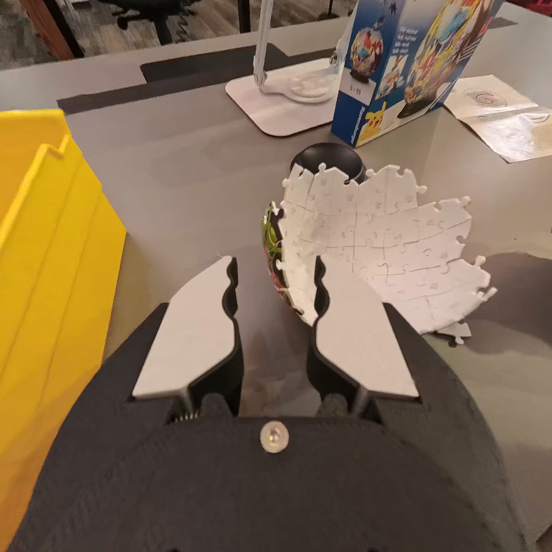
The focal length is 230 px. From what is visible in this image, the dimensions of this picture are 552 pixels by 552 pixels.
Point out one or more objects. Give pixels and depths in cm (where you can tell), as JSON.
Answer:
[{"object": "yellow bin", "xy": [51, 254], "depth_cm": 12.8}, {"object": "puzzle box", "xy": [412, 65], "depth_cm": 25.1}, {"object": "half-built puzzle ball", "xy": [373, 247], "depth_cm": 19.0}, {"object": "black stand", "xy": [328, 158]}]

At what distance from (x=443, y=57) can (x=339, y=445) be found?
0.413m

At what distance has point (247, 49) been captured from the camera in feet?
1.448

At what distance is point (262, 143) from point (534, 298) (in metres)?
0.330

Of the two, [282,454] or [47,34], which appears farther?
[47,34]

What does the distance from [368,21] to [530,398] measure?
34.4 cm

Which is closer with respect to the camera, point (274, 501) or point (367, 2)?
point (274, 501)

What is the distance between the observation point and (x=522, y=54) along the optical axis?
0.458 m

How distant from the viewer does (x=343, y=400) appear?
58 millimetres

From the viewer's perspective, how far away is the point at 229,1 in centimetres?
275.3

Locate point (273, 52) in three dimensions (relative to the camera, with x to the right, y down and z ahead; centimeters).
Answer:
(-0.5, -42.6, 44.0)

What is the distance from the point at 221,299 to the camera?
0.092 m

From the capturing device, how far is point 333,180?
183 mm

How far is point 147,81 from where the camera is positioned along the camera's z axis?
0.375 m

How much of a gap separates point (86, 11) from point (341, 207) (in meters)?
4.063

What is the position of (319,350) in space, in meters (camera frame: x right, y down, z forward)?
(0.014, 0.023, 0.072)

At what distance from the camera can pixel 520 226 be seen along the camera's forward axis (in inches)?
9.66

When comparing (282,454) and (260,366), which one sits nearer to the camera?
(282,454)
